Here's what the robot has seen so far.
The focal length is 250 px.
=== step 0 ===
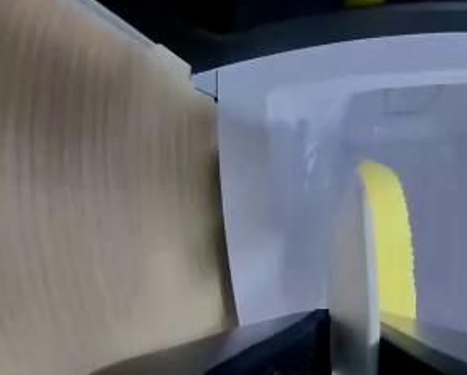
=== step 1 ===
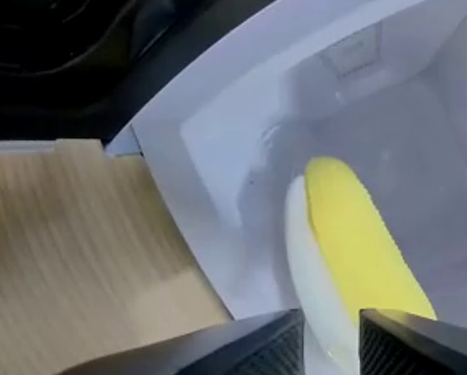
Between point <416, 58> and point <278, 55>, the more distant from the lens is point <416, 58>.
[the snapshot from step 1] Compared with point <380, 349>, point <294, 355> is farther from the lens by 2.3 cm.
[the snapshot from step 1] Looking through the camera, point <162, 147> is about 12.0 cm away.
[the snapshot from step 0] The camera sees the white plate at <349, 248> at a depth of 8.8 cm.
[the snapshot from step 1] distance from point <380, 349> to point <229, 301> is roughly 7.7 cm
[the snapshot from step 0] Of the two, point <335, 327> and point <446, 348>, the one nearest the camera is point <446, 348>.
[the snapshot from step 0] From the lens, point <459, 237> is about 23.3 cm away.
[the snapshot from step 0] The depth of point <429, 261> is 25.7 cm.
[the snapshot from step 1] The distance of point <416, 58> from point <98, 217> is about 30.4 cm.
